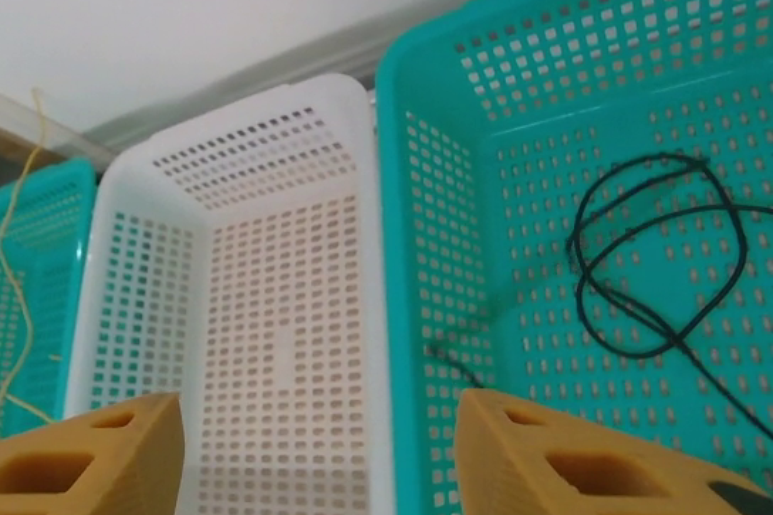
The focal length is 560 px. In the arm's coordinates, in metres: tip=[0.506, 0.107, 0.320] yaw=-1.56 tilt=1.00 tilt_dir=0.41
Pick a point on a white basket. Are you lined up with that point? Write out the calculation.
White basket: pixel (276, 303)
Spot straight below the gripper: (581, 450)
Error right in the image ≈ -0.218 m
Error up in the image ≈ 0.115 m
Image right, in the arm's axes = (cos(yaw), sin(yaw)) = (cos(-1.56), sin(-1.56)) = (0.011, -1.000)
Image up, in the arm's axes = (-sin(yaw), cos(yaw)) = (1.000, 0.011)
Move = error right × image right + error up × image up = -0.218 × (0.011, -1.000) + 0.115 × (1.000, 0.011) = (0.113, 0.219) m
Target = tip + move = (0.506, 0.107) + (0.113, 0.219) = (0.619, 0.326) m
Distance to move = √(0.113² + 0.219²) = 0.246 m
Lined up (within 0.02 m)? 0.246 ≥ 0.02, so no
